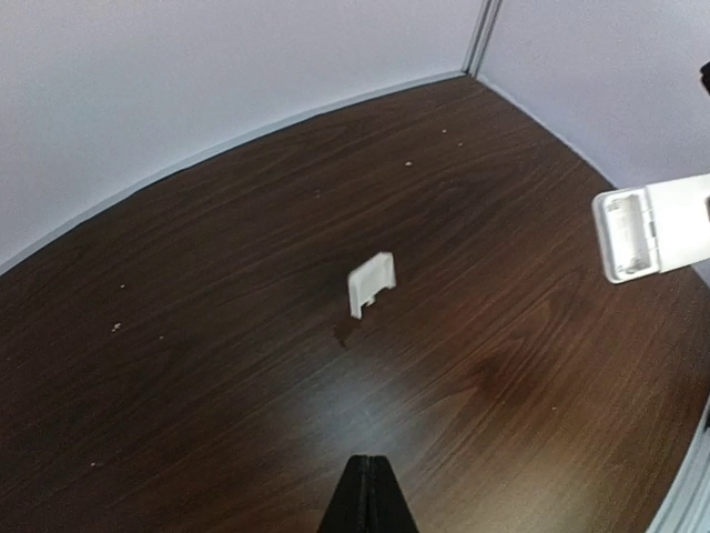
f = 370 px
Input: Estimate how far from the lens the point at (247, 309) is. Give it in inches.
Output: ~14.0 in
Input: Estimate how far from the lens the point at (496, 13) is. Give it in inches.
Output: ~23.5 in
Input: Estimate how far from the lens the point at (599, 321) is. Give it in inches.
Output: ~15.5 in
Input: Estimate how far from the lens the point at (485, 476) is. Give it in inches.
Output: ~11.5 in
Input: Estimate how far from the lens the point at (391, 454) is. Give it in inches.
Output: ~11.7 in
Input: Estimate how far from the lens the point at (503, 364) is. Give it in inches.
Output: ~13.9 in
